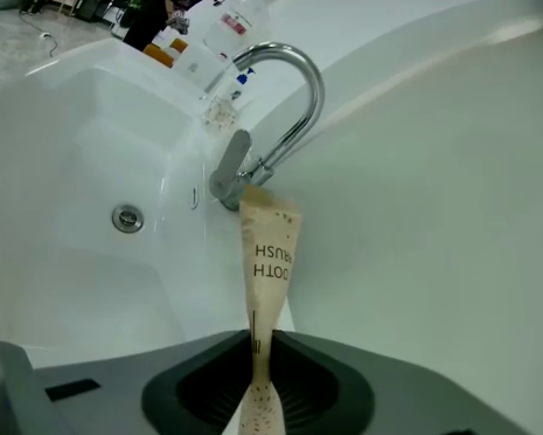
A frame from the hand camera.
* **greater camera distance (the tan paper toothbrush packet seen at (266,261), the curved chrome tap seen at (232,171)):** The curved chrome tap
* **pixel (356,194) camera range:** 15.9 inches
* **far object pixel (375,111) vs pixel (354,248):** Pixel (375,111)
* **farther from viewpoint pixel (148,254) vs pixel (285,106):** Pixel (285,106)
